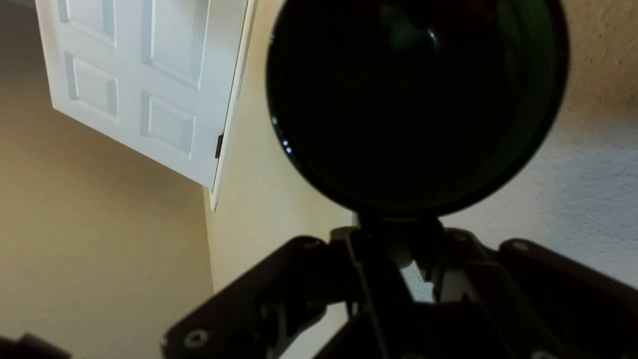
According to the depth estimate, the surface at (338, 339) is 8.4cm from the camera.
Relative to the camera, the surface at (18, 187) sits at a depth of 112.0cm.
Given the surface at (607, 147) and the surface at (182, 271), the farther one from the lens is the surface at (182, 271).
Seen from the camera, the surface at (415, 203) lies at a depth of 14.0cm.
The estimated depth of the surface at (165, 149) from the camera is 118.2cm.
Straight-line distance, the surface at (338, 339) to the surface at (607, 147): 20.7cm.
